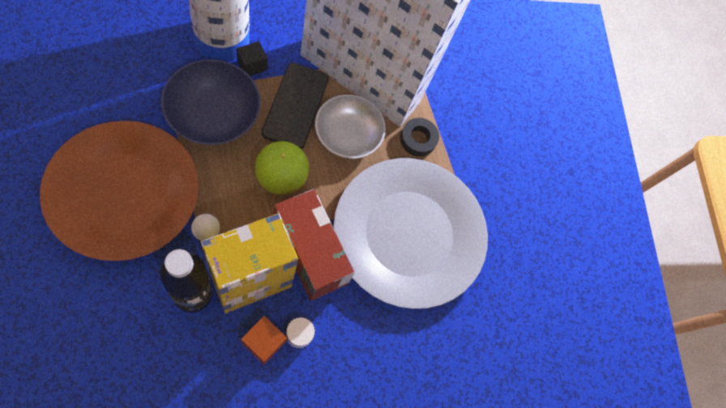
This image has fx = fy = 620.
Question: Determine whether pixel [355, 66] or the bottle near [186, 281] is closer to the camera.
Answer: the bottle near [186, 281]

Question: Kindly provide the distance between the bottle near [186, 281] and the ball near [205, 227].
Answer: about 0.145 metres

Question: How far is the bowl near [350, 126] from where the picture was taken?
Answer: about 0.996 metres

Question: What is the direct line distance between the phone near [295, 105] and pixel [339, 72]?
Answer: about 0.089 metres

